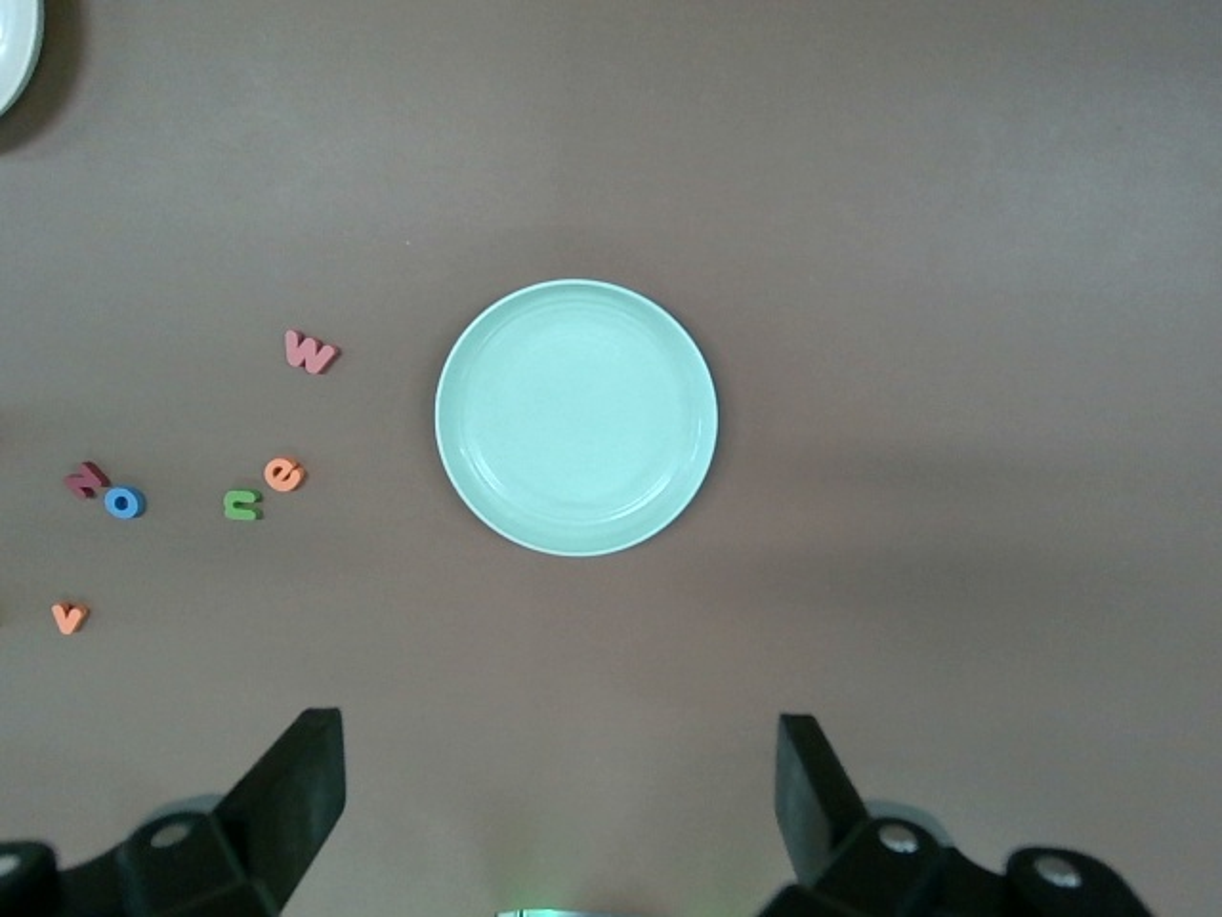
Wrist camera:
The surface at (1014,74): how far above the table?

About 0.0 cm

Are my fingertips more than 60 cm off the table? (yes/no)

No

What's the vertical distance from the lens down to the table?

About 53.6 cm

